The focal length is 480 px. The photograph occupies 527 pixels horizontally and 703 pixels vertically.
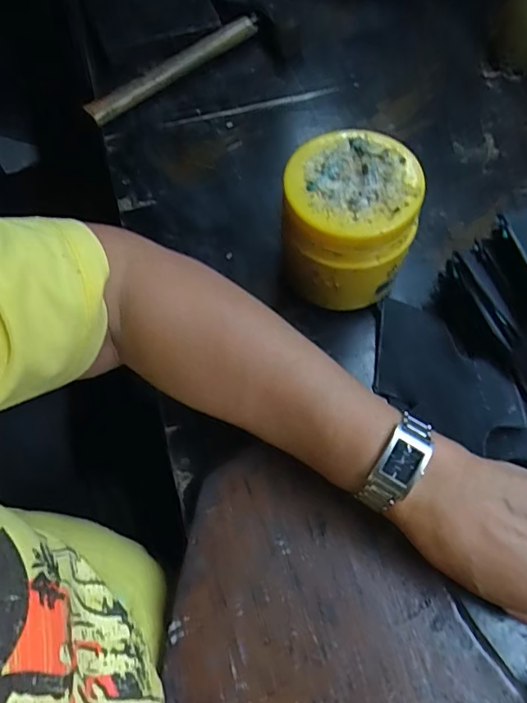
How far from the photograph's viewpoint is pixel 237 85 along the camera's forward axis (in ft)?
1.611

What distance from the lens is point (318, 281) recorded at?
1.149ft

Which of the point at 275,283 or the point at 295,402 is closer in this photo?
the point at 295,402

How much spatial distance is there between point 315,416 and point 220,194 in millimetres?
269

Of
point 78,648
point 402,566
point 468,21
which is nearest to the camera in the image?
point 78,648

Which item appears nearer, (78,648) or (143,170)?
(78,648)

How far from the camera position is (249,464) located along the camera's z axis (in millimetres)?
320

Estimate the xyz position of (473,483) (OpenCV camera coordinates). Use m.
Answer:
(0.108, 0.068, 0.248)

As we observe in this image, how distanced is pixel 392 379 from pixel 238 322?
14.2 cm

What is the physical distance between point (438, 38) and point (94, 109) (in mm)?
363

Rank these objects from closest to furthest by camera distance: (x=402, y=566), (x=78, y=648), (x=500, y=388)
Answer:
1. (x=78, y=648)
2. (x=402, y=566)
3. (x=500, y=388)

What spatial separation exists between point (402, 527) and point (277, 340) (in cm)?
11.9

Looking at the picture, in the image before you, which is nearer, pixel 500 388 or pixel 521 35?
pixel 500 388

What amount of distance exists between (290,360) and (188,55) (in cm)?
41.0

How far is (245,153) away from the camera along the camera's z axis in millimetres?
463

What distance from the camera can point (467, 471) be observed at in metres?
0.250

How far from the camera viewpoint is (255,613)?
0.280 meters

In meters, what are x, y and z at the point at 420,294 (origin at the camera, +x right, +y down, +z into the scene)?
(0.129, -0.047, 0.393)

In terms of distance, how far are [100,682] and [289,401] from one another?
16.2 cm

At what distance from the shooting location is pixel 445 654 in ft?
0.884

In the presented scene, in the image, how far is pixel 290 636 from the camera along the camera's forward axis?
275mm

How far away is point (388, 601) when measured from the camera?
281mm

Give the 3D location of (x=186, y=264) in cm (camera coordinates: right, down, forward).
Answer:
(-4.5, -5.0, 27.9)
